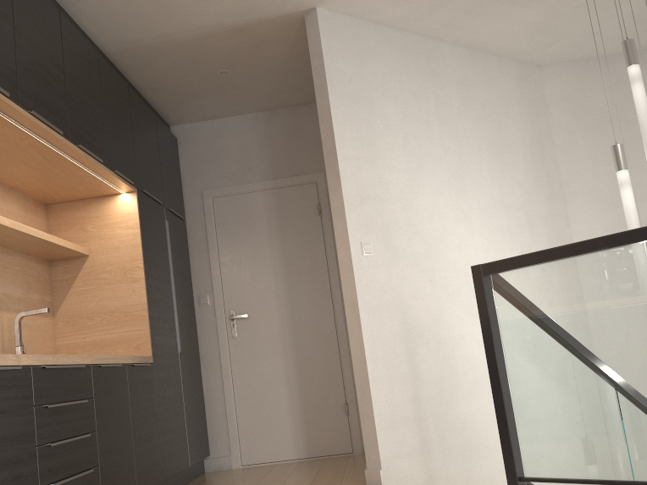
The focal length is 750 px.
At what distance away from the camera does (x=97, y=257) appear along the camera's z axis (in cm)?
460

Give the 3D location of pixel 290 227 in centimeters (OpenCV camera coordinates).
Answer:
(-26, -12, 579)

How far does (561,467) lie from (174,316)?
115 inches

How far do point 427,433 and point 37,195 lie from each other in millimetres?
2660

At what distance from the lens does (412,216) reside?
451 cm

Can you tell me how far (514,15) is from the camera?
4854mm

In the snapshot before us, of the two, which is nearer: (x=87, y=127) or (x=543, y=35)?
(x=87, y=127)

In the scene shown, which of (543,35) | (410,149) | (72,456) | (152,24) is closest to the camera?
(72,456)

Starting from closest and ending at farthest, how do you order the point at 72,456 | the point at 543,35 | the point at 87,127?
the point at 72,456
the point at 87,127
the point at 543,35

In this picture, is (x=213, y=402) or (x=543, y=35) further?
(x=213, y=402)

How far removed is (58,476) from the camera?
3.00m

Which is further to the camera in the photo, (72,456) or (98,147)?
(98,147)

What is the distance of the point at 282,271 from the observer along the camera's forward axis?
5741 millimetres

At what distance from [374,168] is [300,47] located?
3.49 feet

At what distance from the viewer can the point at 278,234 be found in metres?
5.79

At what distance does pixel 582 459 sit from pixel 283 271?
10.4 ft

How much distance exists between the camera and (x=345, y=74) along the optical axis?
439 centimetres

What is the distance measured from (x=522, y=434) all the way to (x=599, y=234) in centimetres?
292

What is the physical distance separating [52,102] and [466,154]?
8.77ft

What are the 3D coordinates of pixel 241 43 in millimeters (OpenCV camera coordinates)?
(-512, -1246, 4677)

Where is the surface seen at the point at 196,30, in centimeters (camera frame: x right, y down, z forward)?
(-75, -126, 441)

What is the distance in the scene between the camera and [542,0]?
185 inches

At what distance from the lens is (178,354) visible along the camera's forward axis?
508cm
